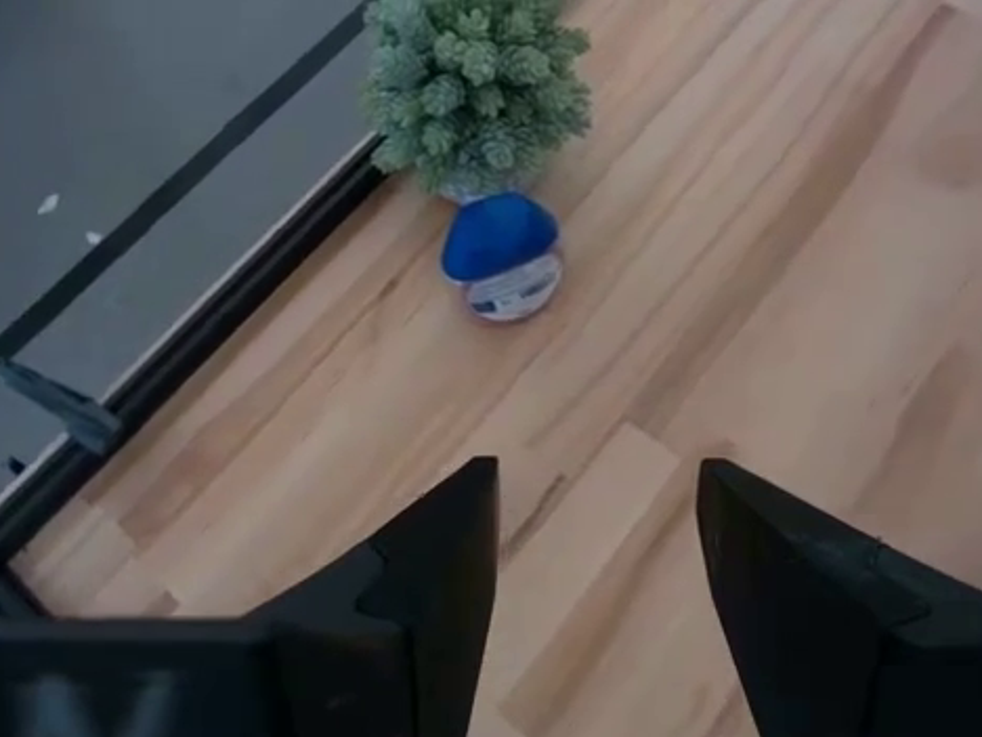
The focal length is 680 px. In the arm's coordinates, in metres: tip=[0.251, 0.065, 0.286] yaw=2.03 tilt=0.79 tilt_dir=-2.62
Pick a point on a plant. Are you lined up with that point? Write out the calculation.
Plant: pixel (479, 101)
Going straight down, the gripper lands at: (598, 639)
Error right in the picture ≈ -0.059 m
Error up in the picture ≈ 0.276 m
Picture right, in the arm's axes = (cos(yaw), sin(yaw)) = (cos(2.03), sin(2.03)) = (-0.443, 0.896)
Picture up, in the arm's axes = (-sin(yaw), cos(yaw)) = (-0.896, -0.443)
Move = error right * picture right + error up * picture up = -0.059 * (-0.443, 0.896) + 0.276 * (-0.896, -0.443) = (-0.221, -0.175) m
New position = tip + move = (0.251, 0.065) + (-0.221, -0.175) = (0.030, -0.110) m
Length of the move = sqrt((-0.221)^2 + (-0.175)^2) = 0.282 m
Lined up (within 0.02 m)? 0.282 >= 0.02, so no
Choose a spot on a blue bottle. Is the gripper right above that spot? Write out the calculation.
Blue bottle: pixel (502, 257)
Going straight down, the gripper lands at: (598, 639)
Error right in the picture ≈ -0.047 m
Error up in the picture ≈ 0.193 m
Picture right, in the arm's axes = (cos(yaw), sin(yaw)) = (cos(2.03), sin(2.03)) = (-0.443, 0.896)
Picture up, in the arm's axes = (-sin(yaw), cos(yaw)) = (-0.896, -0.443)
Move = error right * picture right + error up * picture up = -0.047 * (-0.443, 0.896) + 0.193 * (-0.896, -0.443) = (-0.152, -0.128) m
New position = tip + move = (0.251, 0.065) + (-0.152, -0.128) = (0.099, -0.063) m
Length of the move = sqrt((-0.152)^2 + (-0.128)^2) = 0.199 m
Lined up (within 0.02 m)? 0.199 >= 0.02, so no
